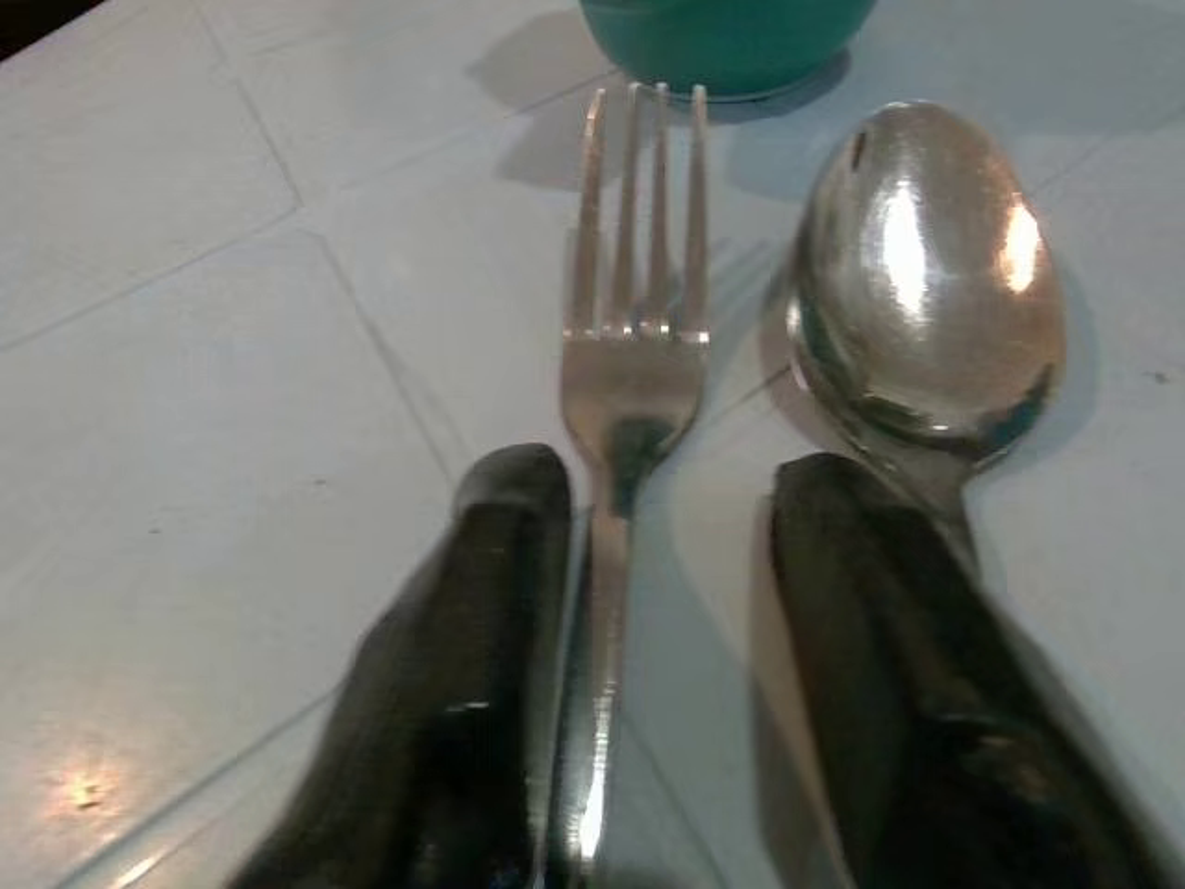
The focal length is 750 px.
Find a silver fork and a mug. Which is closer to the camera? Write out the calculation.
Silver fork: at (636, 352), depth ~ 12.1 cm
Mug: at (743, 47), depth ~ 15.5 cm
Compare the depths: 12.1 < 15.5
Closer to the camera: silver fork
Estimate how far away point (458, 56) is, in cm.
20.6
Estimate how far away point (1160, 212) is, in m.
0.135
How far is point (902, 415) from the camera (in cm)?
10.4
